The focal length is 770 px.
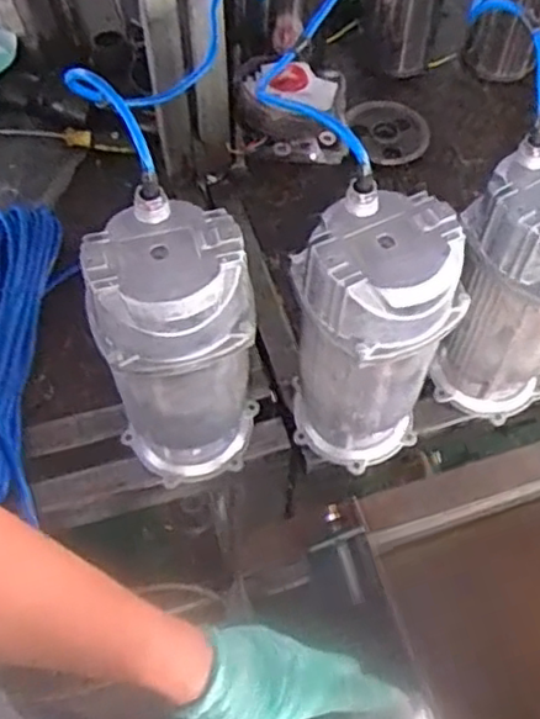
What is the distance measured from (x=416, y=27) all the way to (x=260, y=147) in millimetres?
351

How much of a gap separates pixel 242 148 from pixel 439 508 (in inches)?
21.31

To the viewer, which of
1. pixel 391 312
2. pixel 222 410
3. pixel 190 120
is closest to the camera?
pixel 391 312

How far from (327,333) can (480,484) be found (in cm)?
29.7

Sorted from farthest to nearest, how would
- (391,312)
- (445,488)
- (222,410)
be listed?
(445,488) → (222,410) → (391,312)

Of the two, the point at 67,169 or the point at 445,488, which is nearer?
the point at 445,488

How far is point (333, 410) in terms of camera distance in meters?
0.744

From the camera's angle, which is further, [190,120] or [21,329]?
[190,120]

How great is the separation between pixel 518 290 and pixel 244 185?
502mm

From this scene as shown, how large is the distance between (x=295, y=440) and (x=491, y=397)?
0.722 feet

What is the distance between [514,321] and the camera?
2.300ft

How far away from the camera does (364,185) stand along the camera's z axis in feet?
1.974

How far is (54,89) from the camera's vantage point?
1033 millimetres

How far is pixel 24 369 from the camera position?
842 mm

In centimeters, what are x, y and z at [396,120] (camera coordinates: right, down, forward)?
(18.8, -35.6, 111.1)

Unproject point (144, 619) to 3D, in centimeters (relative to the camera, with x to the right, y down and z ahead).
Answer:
(-8.5, 17.7, 54.2)

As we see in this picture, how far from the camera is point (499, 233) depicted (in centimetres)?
64.3

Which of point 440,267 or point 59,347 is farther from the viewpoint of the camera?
point 59,347

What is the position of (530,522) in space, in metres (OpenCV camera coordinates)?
(0.314, 0.195, 0.927)

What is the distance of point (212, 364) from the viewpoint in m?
0.620

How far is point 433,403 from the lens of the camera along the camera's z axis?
0.870m

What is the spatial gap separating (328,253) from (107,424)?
0.361 meters

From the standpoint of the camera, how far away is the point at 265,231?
1.073m
